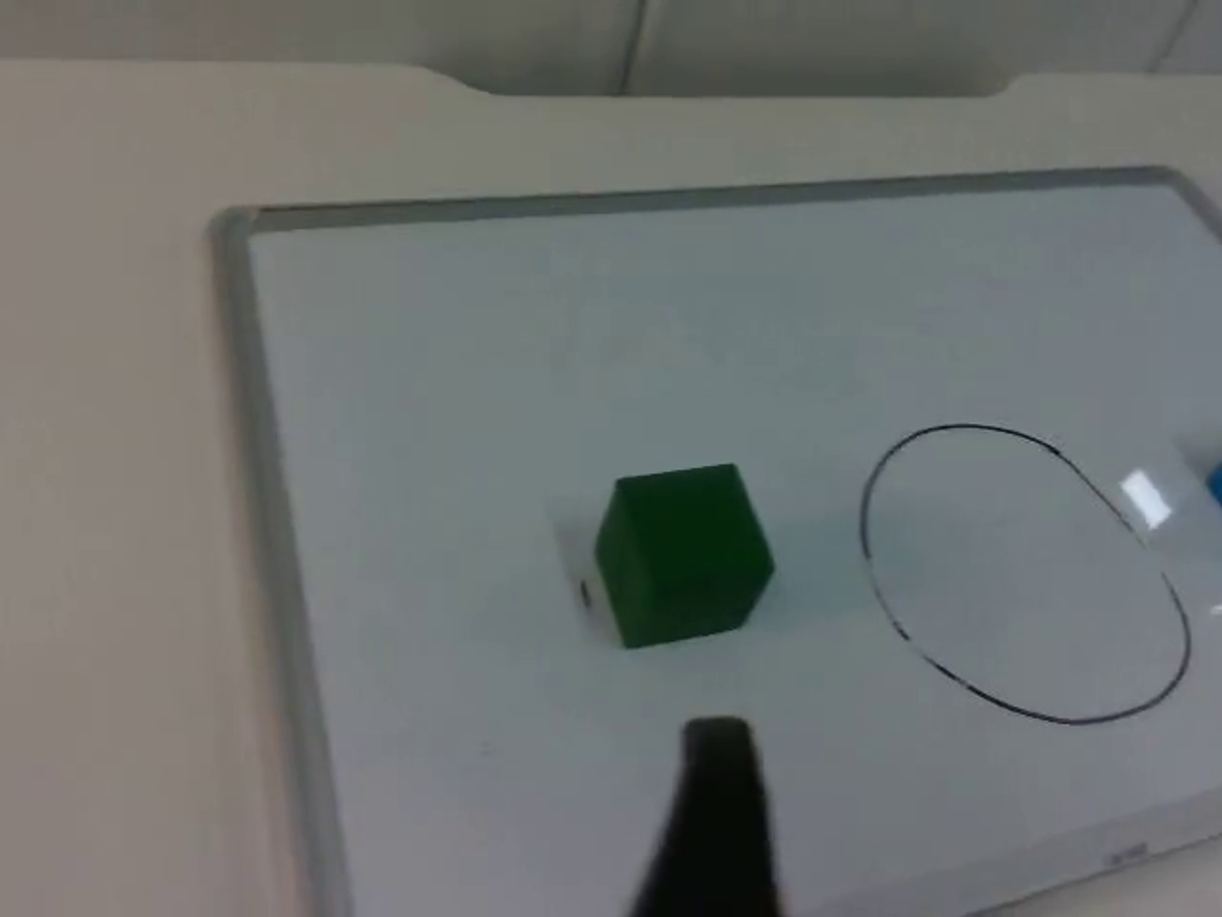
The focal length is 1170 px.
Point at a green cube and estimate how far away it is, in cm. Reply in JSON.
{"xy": [682, 554], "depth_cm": 41.6}
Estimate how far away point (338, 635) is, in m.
0.430
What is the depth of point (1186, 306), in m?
0.658
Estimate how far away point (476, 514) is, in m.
0.476
